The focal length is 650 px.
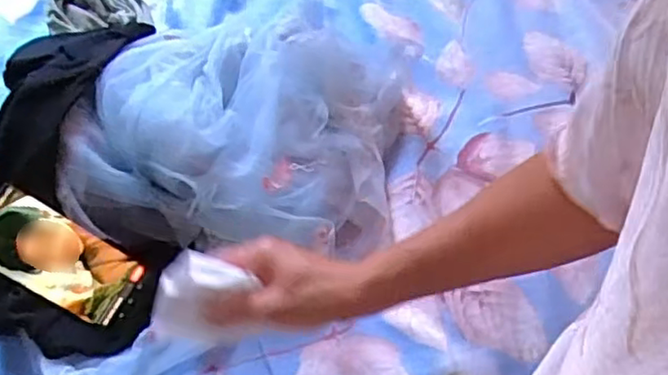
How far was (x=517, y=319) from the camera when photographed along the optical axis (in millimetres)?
640

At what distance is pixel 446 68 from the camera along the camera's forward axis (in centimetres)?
78.5

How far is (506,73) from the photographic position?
0.778 meters

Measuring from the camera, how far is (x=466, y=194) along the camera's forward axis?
0.701m

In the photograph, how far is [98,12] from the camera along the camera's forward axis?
2.526 feet

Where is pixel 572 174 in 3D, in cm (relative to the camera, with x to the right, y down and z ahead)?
(16.1, -0.9, 44.3)

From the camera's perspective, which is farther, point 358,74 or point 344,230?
point 358,74

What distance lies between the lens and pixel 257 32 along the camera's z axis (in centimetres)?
72.5

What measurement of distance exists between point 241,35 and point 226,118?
130 mm

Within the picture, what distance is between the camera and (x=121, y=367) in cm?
57.9

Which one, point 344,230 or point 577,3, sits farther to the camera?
point 577,3

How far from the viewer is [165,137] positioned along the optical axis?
59.6 centimetres

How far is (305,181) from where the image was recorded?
63.9cm

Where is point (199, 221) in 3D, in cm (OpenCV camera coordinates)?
(-12.9, 3.2, 62.0)

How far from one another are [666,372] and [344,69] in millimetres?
532

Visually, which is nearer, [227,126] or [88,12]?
[227,126]

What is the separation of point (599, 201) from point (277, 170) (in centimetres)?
30.5

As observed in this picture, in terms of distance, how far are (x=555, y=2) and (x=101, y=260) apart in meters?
0.629

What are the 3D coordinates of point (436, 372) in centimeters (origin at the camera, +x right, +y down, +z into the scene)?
(9.6, 17.3, 61.1)

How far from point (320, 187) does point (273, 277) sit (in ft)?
0.527

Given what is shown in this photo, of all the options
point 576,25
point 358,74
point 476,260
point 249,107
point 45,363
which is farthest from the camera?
point 576,25

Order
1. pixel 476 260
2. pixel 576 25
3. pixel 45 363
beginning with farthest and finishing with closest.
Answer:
pixel 576 25 → pixel 45 363 → pixel 476 260

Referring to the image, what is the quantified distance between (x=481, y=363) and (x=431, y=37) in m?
0.393
